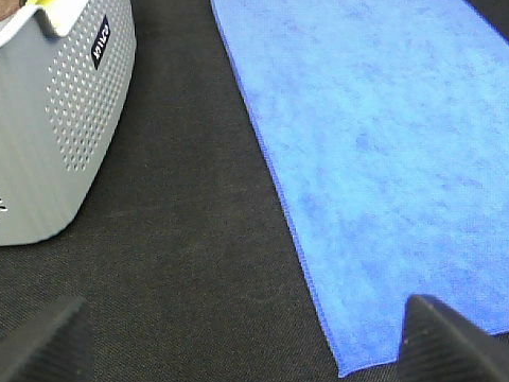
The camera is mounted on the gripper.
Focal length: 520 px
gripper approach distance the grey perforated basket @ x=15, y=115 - 24.2 cm
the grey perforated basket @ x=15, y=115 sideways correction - Left: 14.7 cm
